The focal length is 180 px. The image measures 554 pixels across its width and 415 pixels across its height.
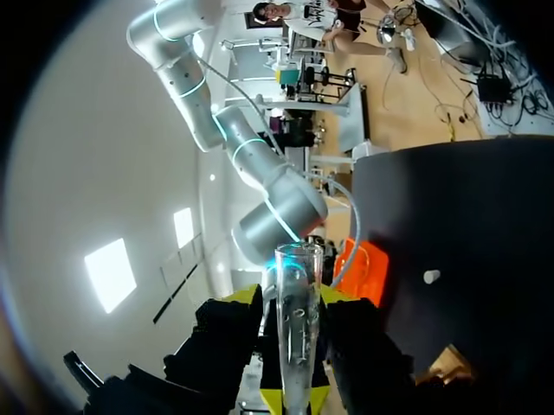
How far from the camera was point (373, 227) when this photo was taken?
46.7 cm

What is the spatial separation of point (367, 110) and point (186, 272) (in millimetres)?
3624

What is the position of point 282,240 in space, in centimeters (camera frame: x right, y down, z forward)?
(-0.6, 4.3, 32.4)

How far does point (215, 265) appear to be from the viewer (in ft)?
13.408

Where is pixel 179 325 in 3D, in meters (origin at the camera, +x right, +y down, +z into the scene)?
(-1.707, 1.747, 2.200)

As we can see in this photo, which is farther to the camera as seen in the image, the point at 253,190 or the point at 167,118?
the point at 253,190

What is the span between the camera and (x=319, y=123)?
12.034ft

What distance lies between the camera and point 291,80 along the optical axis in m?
1.930

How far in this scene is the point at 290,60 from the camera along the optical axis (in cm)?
278.8

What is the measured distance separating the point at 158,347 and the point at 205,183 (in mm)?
3249

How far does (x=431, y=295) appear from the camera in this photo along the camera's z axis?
22.6cm

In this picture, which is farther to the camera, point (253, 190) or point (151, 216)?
point (253, 190)

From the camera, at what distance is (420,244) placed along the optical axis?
0.910 feet

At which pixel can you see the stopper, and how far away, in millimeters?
(429,276), 218 millimeters

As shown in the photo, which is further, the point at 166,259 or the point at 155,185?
the point at 166,259

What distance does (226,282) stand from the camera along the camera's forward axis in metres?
4.893

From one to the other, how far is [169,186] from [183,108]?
8.243 ft

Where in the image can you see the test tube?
(295, 303)

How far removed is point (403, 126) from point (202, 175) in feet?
11.659
